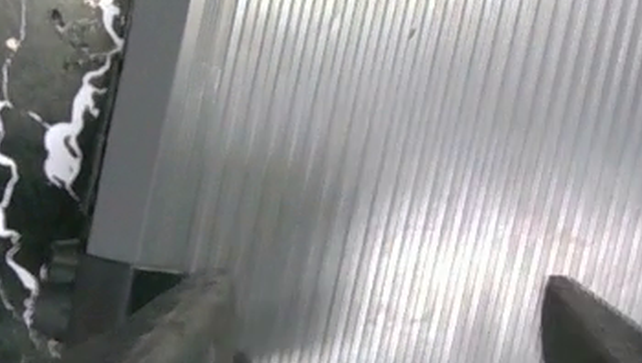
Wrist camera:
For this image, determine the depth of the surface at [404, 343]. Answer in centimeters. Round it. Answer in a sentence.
The z-distance from the camera to the surface at [404, 343] is 21 centimeters.

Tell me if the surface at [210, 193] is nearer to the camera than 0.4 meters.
Yes.

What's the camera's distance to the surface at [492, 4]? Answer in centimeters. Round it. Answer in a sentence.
Measured from the camera, the surface at [492, 4] is 20 centimeters away.

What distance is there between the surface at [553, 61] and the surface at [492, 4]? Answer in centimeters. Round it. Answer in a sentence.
The segment joining the surface at [553, 61] and the surface at [492, 4] has a length of 2 centimeters.

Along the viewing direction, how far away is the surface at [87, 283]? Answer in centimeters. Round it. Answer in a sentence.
Relative to the camera, the surface at [87, 283] sits at a depth of 20 centimeters.

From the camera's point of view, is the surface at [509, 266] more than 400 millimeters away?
No.

